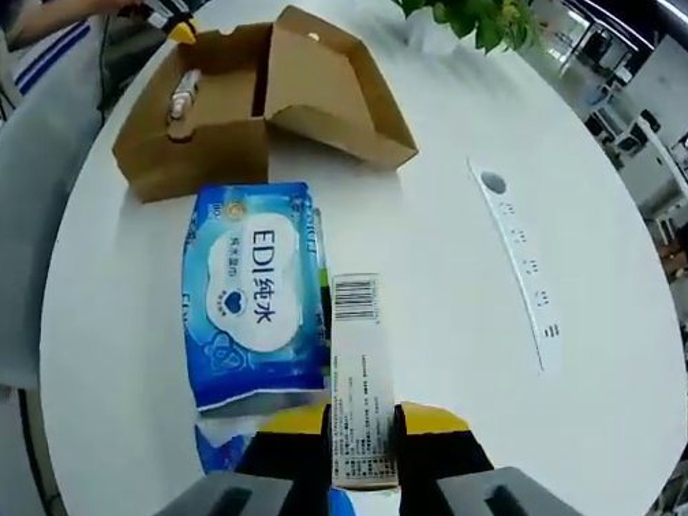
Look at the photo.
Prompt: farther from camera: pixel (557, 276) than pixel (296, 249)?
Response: Yes.

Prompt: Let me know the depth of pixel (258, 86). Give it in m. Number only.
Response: 0.376

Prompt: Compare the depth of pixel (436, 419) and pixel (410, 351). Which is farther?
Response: pixel (410, 351)

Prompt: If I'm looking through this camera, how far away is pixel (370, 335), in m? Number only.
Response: 0.136

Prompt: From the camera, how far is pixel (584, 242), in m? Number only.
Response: 0.338

